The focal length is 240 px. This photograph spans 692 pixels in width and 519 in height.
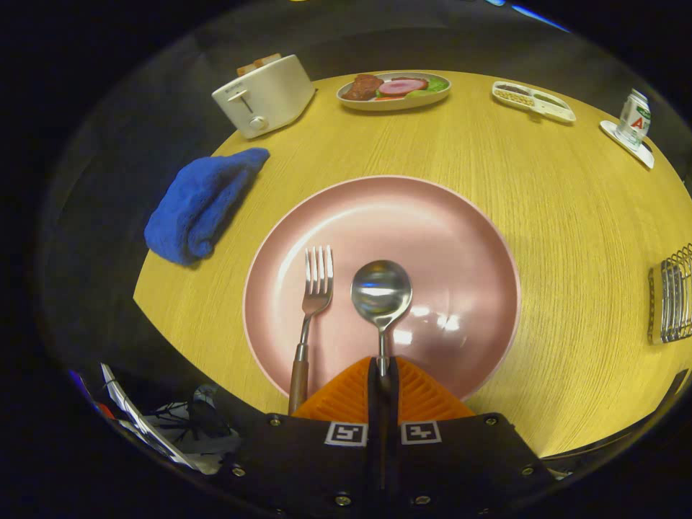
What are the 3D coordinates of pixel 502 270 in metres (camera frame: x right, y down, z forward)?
(0.095, 0.007, 0.121)

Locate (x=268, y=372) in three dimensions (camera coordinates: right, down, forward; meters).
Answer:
(-0.056, 0.086, 0.138)

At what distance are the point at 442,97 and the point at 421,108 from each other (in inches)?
1.57

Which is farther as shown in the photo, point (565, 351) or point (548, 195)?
point (548, 195)

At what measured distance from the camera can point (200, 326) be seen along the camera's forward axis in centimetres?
20.4

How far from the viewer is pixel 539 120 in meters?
0.200

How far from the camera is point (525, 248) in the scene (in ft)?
0.459

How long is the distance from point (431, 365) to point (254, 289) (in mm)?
140

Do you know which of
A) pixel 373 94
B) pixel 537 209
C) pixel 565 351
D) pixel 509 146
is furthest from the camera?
pixel 373 94

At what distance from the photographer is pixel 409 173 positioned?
210 mm

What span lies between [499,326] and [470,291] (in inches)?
1.29

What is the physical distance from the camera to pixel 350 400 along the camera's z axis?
9.0cm

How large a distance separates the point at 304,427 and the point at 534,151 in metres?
0.332

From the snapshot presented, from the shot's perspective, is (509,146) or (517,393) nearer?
(517,393)

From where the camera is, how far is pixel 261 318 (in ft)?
0.544

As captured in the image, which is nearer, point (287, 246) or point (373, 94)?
point (287, 246)

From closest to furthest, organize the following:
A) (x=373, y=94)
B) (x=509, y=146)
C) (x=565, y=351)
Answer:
(x=565, y=351) → (x=509, y=146) → (x=373, y=94)

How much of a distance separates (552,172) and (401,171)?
16.6 centimetres

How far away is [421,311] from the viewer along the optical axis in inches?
5.61

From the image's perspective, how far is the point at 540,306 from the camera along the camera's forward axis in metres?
0.119

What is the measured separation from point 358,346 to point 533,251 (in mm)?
153

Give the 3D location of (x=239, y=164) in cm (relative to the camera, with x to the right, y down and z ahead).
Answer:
(-12.9, -12.6, 23.7)

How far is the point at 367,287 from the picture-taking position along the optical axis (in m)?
0.152
